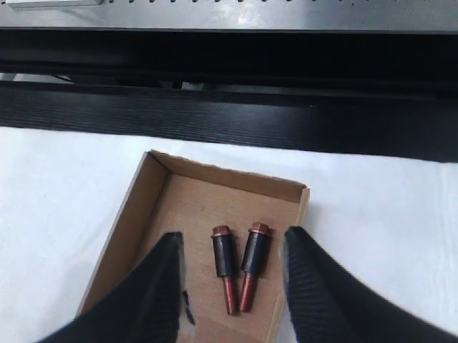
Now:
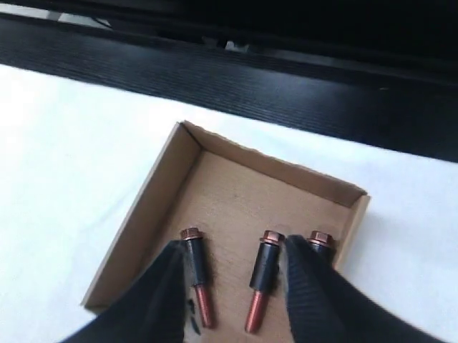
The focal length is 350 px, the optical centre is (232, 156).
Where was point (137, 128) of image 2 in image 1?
[108, 164]
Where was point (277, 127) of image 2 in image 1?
[230, 146]
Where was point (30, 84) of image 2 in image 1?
[3, 139]
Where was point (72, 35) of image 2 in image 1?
[39, 91]
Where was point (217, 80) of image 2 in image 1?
[175, 114]
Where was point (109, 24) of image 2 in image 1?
[70, 79]
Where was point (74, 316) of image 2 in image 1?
out of view
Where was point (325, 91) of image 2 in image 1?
[266, 112]
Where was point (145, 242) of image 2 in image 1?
[127, 261]
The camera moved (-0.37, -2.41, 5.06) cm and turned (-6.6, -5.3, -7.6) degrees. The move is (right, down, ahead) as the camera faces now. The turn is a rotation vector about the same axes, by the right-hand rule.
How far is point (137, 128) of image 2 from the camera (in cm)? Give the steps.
Same point in image 1: (108, 164)
Lens distortion: small
With the camera's turn undone = (108, 164) rotated by (6.6, 5.3, 7.6) degrees = (145, 110)
Shift in y = 110 − 128 = -18 px
Pixels from centre = 110 − 156 = -46 px
Depth = (focal length × move down − pixels from centre × move ahead) ÷ shift = (350 × (-2.41) − (-46) × 5.06) ÷ (-18) = (-843.5 − (-232.76)) ÷ (-18) = -610.74 ÷ (-18) = 33.9 cm
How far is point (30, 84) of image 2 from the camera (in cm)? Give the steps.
Same point in image 1: (3, 139)
Lens distortion: small
With the camera's turn undone = (3, 139) rotated by (6.6, 5.3, 7.6) degrees = (50, 73)
Shift in x = 50 − 30 = 20 px
Pixels from centre = 50 − 232 = -182 px
Depth = (focal length × move right − pixels from centre × move ahead) ÷ shift = (350 × (-0.37) − (-182) × 5.06) ÷ 20 = (-129.5 − (-920.92)) ÷ 20 = 791.42 ÷ 20 = 39.6 cm
